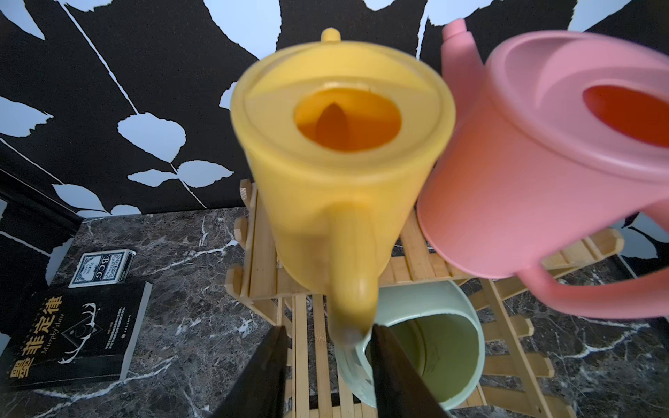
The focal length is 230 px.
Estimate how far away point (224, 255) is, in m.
0.49
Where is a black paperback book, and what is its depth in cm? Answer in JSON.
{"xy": [73, 340], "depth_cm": 39.7}
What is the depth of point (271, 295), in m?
0.17
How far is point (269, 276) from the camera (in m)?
0.18
